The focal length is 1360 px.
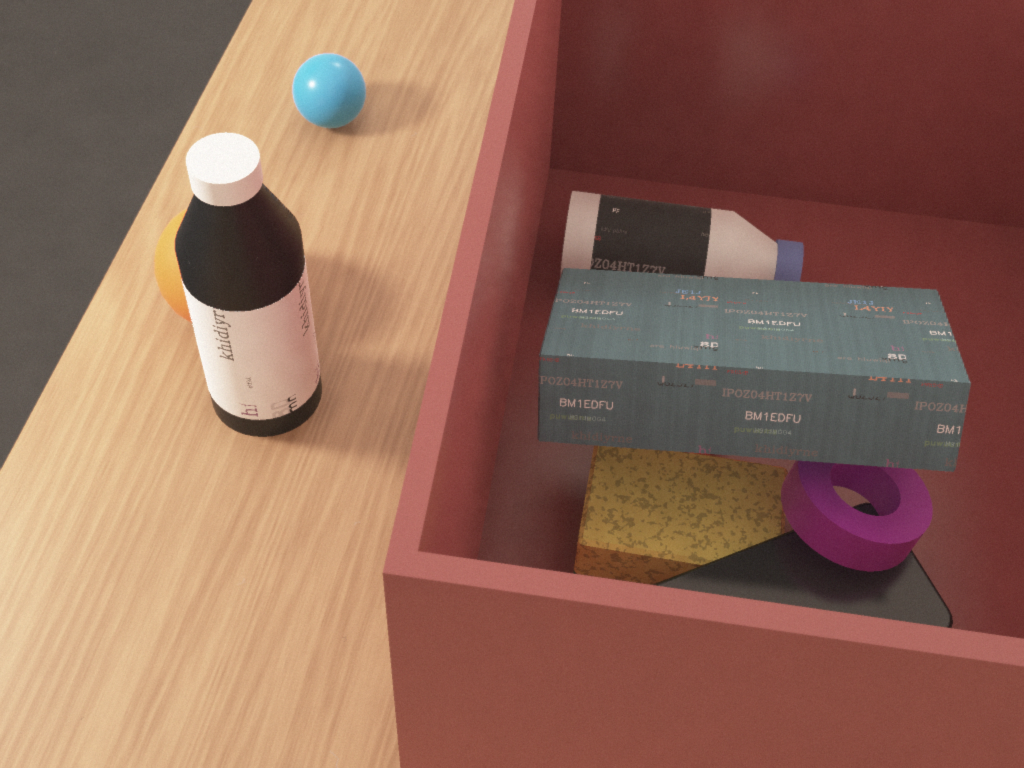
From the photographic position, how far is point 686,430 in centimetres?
54.7

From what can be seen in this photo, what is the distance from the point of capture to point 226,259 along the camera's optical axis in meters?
0.580

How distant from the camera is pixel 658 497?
0.616 meters

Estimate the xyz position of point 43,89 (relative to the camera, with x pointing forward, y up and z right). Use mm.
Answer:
(1745, 377, -599)

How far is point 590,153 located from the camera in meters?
0.778

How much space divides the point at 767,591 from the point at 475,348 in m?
0.186

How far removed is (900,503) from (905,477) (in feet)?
0.056

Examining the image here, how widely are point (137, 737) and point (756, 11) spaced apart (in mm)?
452

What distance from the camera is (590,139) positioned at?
30.30 inches

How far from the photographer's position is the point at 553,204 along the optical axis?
0.775m

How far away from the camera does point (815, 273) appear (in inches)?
29.52

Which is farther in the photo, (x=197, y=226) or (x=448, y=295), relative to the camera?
(x=197, y=226)

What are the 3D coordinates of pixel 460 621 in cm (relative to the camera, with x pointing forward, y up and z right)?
(40.3, -7.0, -1.5)

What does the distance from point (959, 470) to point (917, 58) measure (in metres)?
0.210

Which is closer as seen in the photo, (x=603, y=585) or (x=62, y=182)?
(x=603, y=585)

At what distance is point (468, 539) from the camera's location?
569mm

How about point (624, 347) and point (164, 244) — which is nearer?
point (624, 347)
